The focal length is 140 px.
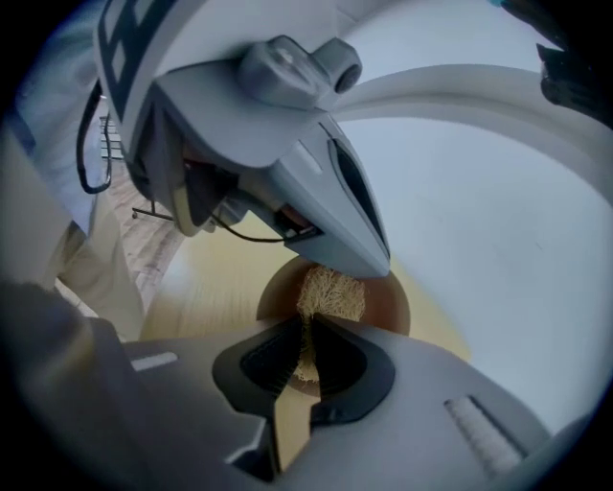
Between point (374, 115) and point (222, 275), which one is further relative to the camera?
point (374, 115)

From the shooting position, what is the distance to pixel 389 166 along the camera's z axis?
1.813ft

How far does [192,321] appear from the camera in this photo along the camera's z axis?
10.2cm

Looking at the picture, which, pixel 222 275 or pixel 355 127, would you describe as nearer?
pixel 222 275

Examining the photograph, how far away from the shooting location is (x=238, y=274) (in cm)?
16.7

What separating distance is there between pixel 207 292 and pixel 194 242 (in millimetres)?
85

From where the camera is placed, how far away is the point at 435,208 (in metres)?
0.376

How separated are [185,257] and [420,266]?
57.6 cm

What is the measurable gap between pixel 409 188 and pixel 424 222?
154 millimetres

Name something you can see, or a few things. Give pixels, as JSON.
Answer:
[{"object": "brown bowl", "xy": [388, 308]}]

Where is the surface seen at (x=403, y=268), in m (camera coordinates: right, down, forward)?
(0.313, 0.083, 0.418)

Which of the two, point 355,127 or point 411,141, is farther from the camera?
point 355,127

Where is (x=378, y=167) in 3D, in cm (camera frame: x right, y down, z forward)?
(34.0, -36.5, 60.4)

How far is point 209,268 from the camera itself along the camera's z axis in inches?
6.07

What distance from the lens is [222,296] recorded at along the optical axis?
0.447ft

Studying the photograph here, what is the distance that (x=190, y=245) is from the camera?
0.165 meters

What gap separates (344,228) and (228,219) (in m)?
0.089

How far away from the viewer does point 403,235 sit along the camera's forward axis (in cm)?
46.8
